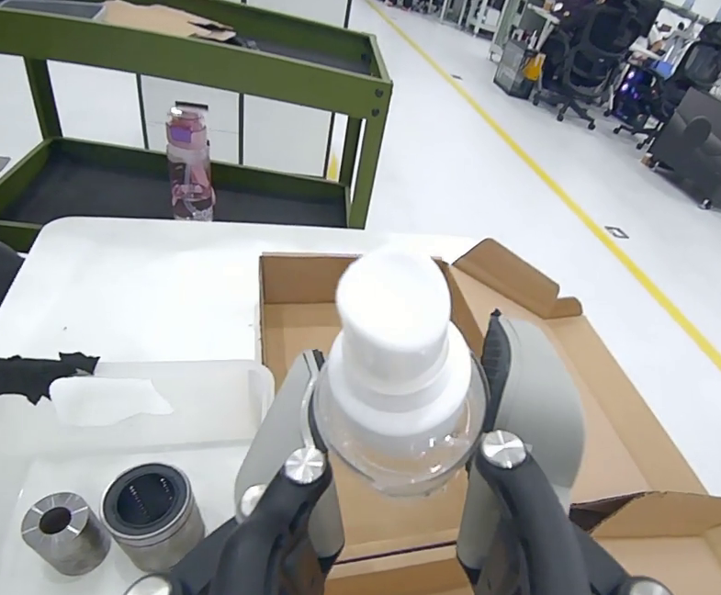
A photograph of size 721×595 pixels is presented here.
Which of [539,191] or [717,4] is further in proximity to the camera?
[717,4]

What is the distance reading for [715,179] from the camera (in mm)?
2974

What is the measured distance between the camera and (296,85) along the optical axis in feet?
2.17

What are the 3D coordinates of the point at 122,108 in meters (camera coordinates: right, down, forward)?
(-1.186, -0.934, 2.436)

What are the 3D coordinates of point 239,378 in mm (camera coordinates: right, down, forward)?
(-93, 62, 342)

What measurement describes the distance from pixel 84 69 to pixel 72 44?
2596mm

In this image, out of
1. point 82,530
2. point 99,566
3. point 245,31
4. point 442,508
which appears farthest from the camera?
point 245,31

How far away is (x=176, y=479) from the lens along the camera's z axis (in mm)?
291

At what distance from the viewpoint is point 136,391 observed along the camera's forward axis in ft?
1.10

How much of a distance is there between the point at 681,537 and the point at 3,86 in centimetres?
321.1

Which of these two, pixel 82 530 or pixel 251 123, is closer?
pixel 82 530

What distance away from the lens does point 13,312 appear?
48.4 cm

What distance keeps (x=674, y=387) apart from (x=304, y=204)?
4.610 ft

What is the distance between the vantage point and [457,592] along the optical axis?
1.001 feet

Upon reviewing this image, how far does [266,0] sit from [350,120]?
95.0 centimetres

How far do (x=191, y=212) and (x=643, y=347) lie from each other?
62.85 inches

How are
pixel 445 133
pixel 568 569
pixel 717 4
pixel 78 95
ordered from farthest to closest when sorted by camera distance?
pixel 717 4 → pixel 445 133 → pixel 78 95 → pixel 568 569

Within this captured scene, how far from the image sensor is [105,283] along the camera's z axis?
0.53 meters

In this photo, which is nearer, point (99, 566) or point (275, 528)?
point (275, 528)

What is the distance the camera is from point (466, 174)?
2.53 metres

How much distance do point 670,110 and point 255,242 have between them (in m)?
4.37

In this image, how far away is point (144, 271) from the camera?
1.819 feet

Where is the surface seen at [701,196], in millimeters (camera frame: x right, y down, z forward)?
(2668, -827, 3193)
